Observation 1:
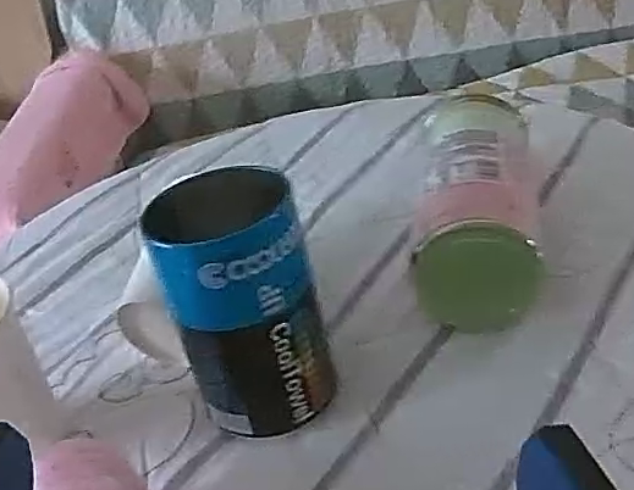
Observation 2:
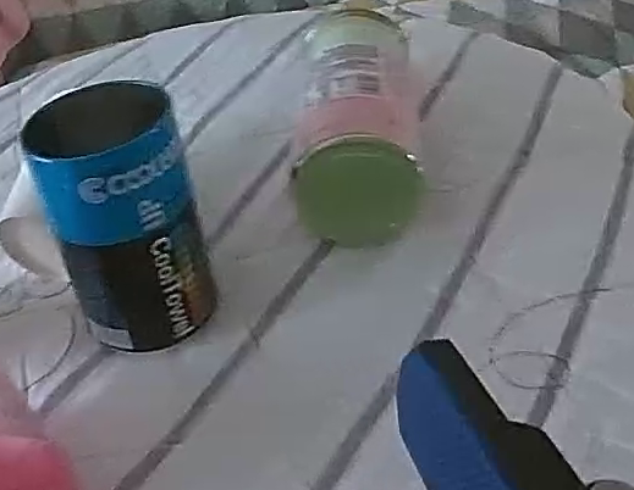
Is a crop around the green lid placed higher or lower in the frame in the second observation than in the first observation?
higher
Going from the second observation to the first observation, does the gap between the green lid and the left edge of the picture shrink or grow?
grow
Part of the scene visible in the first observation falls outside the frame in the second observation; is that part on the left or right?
left
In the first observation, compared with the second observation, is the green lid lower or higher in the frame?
lower
